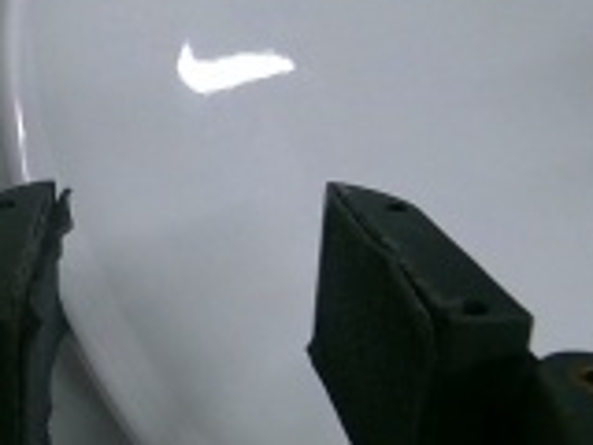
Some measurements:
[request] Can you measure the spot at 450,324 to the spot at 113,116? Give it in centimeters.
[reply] Around 8.3 centimeters.
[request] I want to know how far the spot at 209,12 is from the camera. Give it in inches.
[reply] 6.7 inches from the camera.
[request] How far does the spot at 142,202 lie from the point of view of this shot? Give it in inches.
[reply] Around 5.2 inches.
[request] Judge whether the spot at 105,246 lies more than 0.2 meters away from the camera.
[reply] nope
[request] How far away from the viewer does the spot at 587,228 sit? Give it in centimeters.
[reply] About 20.1 centimeters.
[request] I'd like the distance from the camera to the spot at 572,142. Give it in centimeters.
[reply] Maybe 20.8 centimeters.
